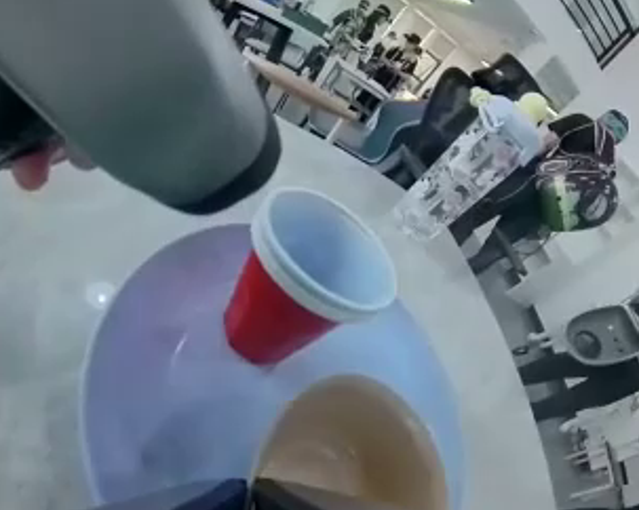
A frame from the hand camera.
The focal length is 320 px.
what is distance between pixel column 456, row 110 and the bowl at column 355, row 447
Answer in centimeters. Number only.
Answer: 130.2
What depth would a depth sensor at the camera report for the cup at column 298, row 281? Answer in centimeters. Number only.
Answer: 12.5
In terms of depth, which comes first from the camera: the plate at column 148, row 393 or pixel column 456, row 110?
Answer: plate at column 148, row 393
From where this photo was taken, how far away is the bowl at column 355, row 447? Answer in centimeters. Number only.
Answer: 13.2
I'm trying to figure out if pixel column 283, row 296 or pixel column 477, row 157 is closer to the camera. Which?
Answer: pixel column 283, row 296
